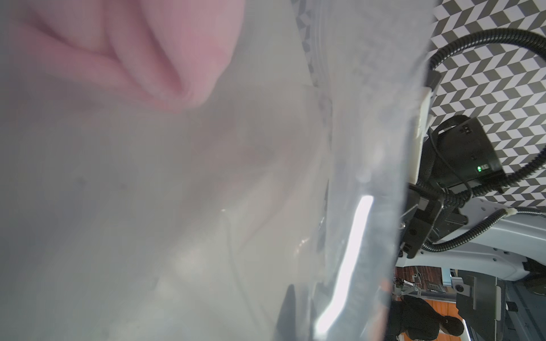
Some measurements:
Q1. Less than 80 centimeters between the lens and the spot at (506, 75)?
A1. Yep.

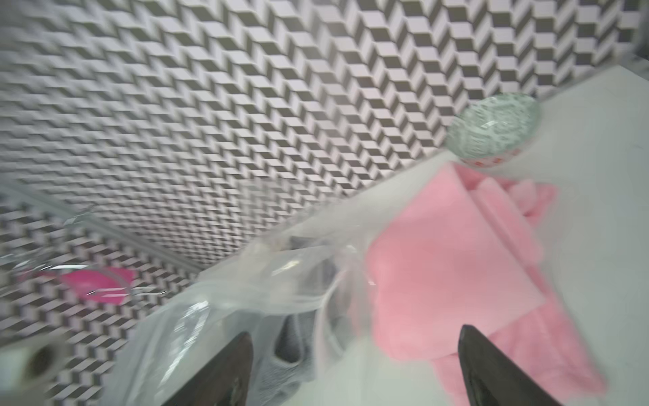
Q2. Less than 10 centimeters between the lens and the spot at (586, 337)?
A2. Nope.

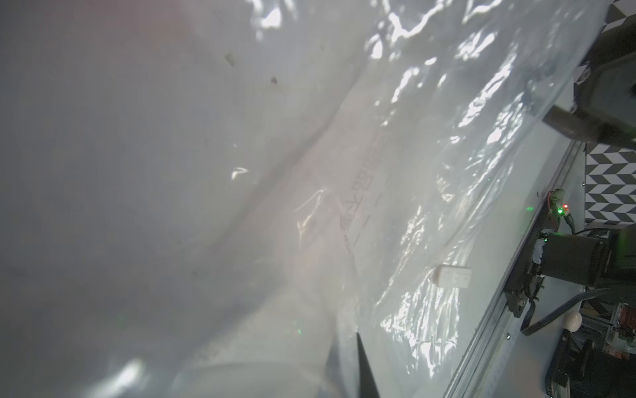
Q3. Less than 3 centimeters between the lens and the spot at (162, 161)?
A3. Nope.

